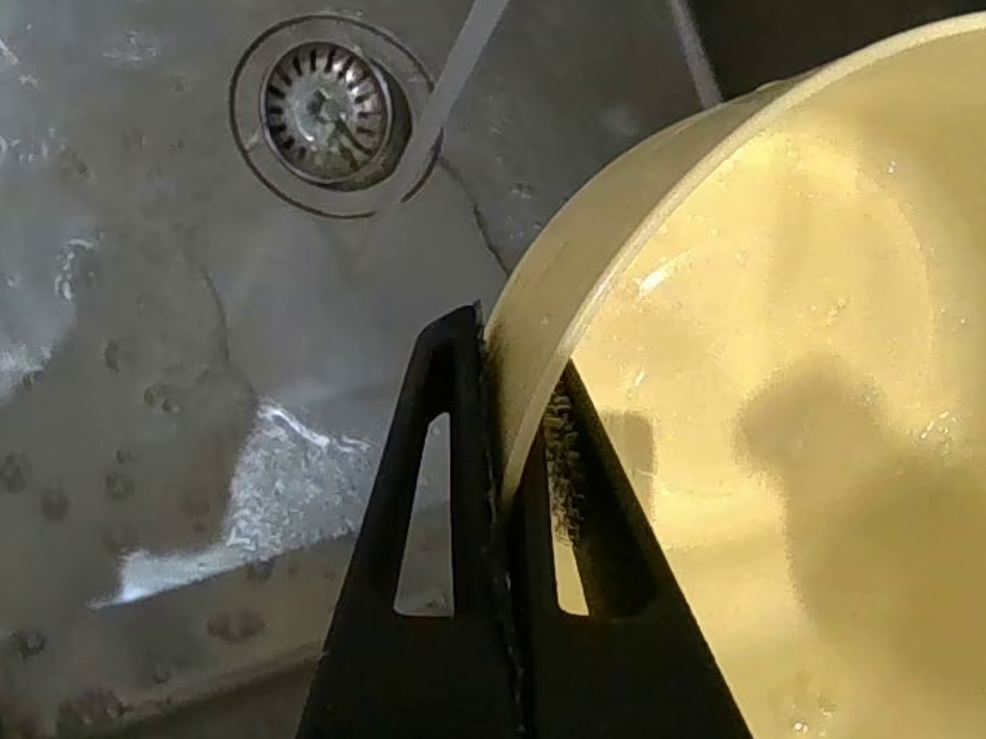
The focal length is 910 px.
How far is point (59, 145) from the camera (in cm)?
42.2
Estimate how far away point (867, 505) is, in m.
0.163
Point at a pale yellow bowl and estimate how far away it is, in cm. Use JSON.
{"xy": [905, 296], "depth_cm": 15.6}
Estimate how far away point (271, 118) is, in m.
0.450
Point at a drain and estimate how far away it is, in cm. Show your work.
Pixel: (326, 86)
Edges: (325, 15), (336, 217)
Size in pixels = √((336 - 325)² + (217 - 15)²) = 202 px
Physical size ≈ 10.7 cm
Depth = focal length · physical size / size in pixels = 910 · 10.7 / 202 = 48.2 cm
